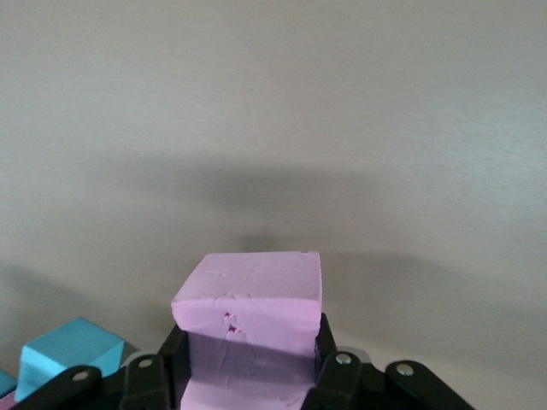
Query: depth of pixel x=488, y=366
Report lengths in centimetres. Answer in JSON.
Result: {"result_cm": 24.3}
Query: depth of pixel x=360, y=272
Report lengths in centimetres. Answer in JSON.
Result: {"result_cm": 26.2}
Query: depth of pixel x=20, y=344
Report lengths in centimetres. Answer in JSON.
Result: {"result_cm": 38.2}
Query: depth of pixel x=474, y=371
Report lengths in centimetres. Answer in JSON.
Result: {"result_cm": 24.6}
Query: depth of pixel x=364, y=191
Report lengths in centimetres. Answer in JSON.
Result: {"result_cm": 25.4}
Query: depth of pixel x=344, y=249
Report lengths in centimetres. Answer in JSON.
Result: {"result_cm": 26.3}
Query: What is the distance between pixel x=364, y=191 and pixel x=488, y=366, measured point to point? Report lengths in centimetres. Answer in JSON.
Result: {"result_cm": 15.8}
Query: I'd like the distance from the camera to pixel x=164, y=112. Report lengths in centimetres. Answer in JSON.
Result: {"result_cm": 29.6}
